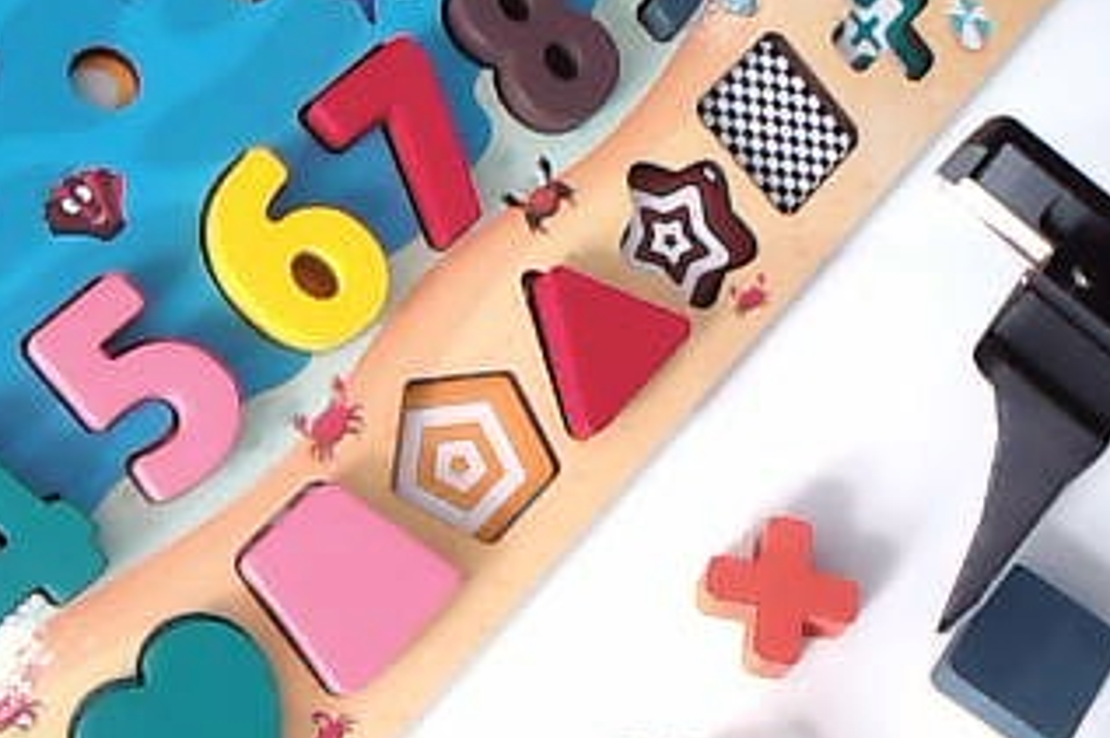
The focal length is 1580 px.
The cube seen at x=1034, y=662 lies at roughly 325 millimetres from the camera.
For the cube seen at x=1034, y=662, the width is 30 millimetres.
